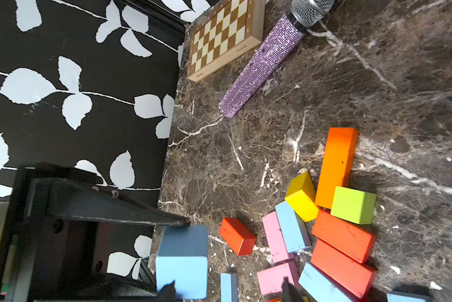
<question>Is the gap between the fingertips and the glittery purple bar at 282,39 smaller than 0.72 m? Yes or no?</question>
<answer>Yes</answer>
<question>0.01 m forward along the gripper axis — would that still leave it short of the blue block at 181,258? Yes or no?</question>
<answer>Yes</answer>
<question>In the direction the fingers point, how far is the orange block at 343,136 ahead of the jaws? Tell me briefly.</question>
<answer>Roughly 0.182 m ahead of the tips.</answer>
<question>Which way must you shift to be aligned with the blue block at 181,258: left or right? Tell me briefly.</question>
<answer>Left, as far as I can tell.</answer>
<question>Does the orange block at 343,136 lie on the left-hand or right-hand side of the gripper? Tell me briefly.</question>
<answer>Right!</answer>
